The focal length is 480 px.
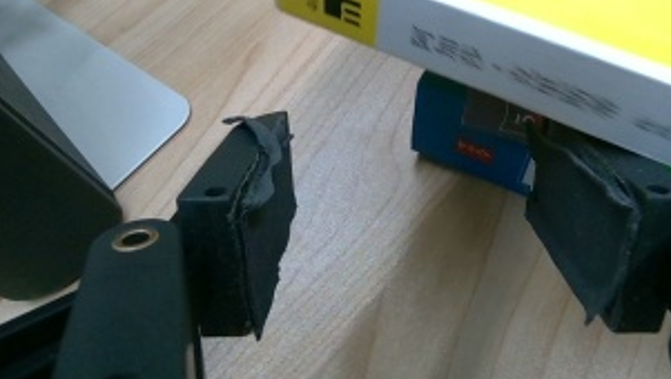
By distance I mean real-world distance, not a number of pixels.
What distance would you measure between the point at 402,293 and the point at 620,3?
0.289 feet

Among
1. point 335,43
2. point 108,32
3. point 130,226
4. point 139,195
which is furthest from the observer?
point 108,32

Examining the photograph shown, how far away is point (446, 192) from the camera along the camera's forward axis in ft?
0.468

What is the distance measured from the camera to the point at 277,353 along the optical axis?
128 mm

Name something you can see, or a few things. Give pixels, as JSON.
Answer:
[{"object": "blue book", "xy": [467, 132]}]

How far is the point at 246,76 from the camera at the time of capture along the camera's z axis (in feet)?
0.585

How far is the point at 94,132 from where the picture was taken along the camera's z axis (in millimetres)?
174

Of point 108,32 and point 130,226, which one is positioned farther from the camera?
point 108,32

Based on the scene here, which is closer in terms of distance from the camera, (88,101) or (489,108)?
(489,108)

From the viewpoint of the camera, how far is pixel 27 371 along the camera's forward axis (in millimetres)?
66

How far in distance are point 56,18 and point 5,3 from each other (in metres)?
0.031

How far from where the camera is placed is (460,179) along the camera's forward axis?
14.4 cm

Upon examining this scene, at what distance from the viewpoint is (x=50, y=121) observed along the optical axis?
0.167m

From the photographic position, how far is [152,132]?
17.0cm

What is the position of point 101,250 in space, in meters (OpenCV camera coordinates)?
(-0.033, 0.009, 0.072)

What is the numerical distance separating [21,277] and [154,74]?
0.085m

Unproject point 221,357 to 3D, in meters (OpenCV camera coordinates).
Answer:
(-0.029, 0.043, 0.130)

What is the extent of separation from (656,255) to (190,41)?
17.6cm
